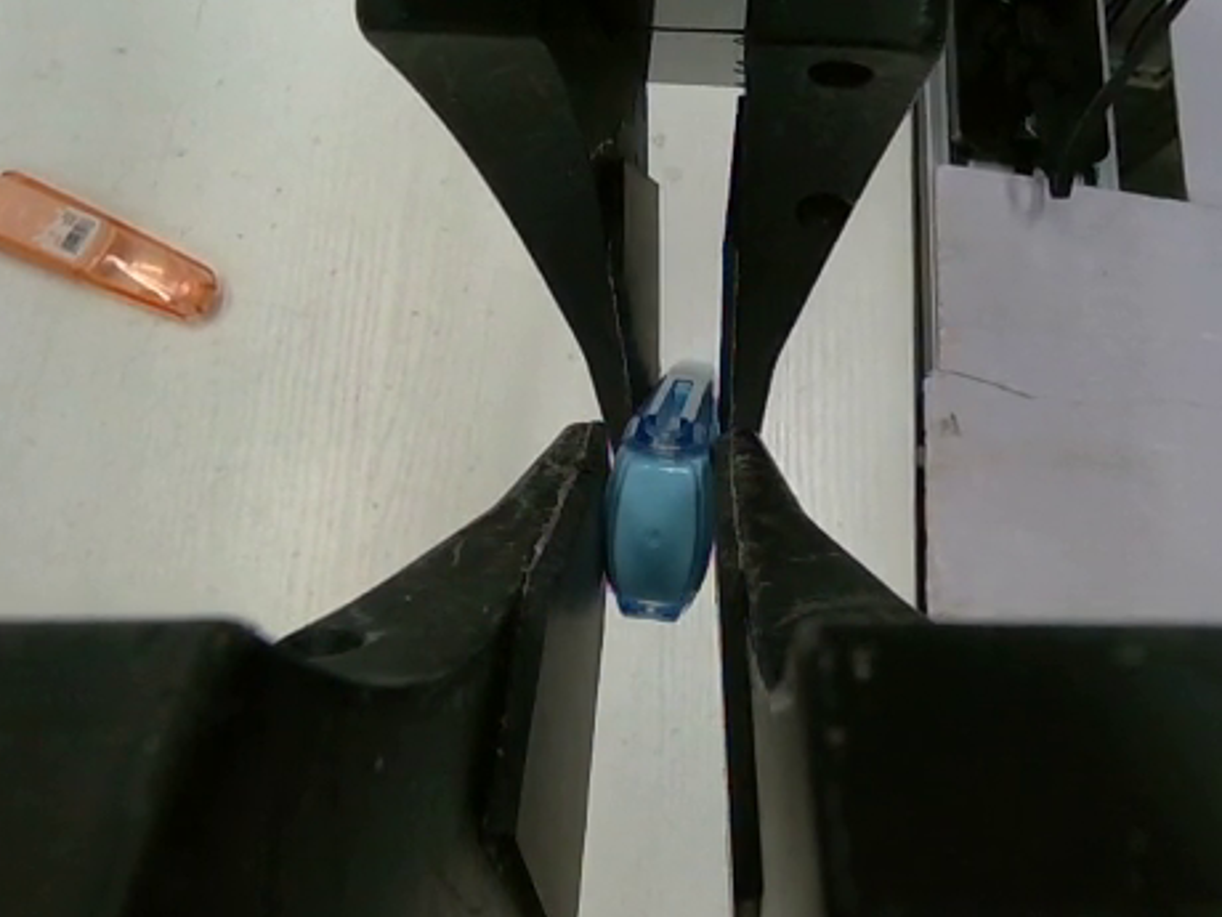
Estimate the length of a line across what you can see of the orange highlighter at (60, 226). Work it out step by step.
True span ≈ 2.7 cm
Opposite edges: (42, 270), (73, 196)
Apparent span = sqrt((73 - 42)^2 + (270 - 196)^2) = 80 px
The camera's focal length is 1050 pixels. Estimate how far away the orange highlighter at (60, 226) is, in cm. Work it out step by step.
Depth = focal length * true span / apparent span = 1050 * 2.7 / 80 = 35.4 cm
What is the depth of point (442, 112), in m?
0.128
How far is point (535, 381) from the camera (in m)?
0.384
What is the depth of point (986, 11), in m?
0.458
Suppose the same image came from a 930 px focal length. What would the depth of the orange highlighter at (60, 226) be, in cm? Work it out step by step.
Depth = focal length * true span / apparent span = 930 * 2.7 / 80 = 31.4 cm
